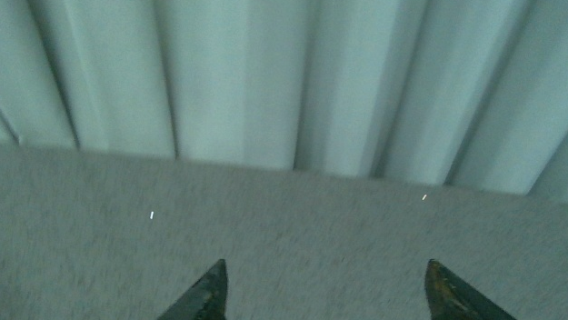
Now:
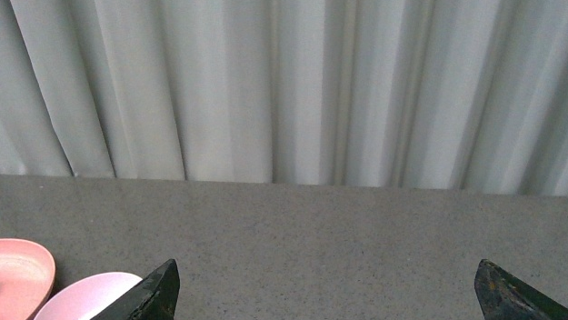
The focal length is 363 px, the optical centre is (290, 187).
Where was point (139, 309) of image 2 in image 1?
on the gripper
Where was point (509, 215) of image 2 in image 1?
out of view
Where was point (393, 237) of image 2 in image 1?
hidden
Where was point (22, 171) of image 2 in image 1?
out of view
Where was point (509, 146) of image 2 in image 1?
out of view
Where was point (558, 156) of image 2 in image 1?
out of view
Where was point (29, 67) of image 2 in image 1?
out of view
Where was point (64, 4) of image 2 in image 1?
out of view
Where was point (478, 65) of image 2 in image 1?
out of view
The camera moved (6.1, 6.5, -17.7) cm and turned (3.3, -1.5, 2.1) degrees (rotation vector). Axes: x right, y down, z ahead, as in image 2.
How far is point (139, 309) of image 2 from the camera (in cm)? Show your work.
Same point in image 1: it moves with the camera, so can't triangulate
Estimated depth ≈ 7.7 cm
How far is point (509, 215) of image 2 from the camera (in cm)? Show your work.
Same point in image 1: out of view, so can't triangulate
Estimated depth ≈ 62.4 cm
